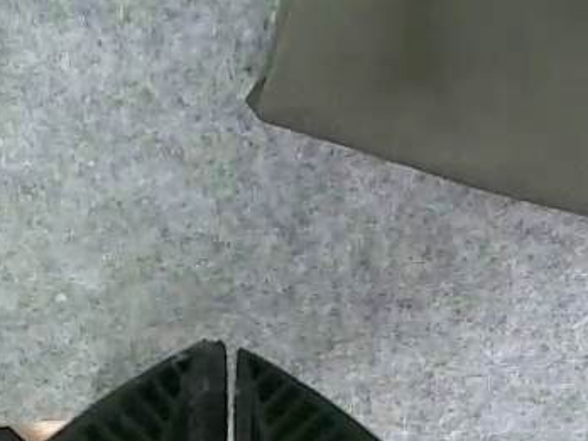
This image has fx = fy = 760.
- the grey table at pixel (147,225) vs the spot at (355,4) nearer: spot at (355,4)
- the grey table at pixel (147,225) / the dark olive shirt at pixel (570,7) distance (millimeters): 122
- the dark olive shirt at pixel (570,7) z-depth (millimeters): 157
- the spot at (487,81) depth from viewpoint (millimeters): 164
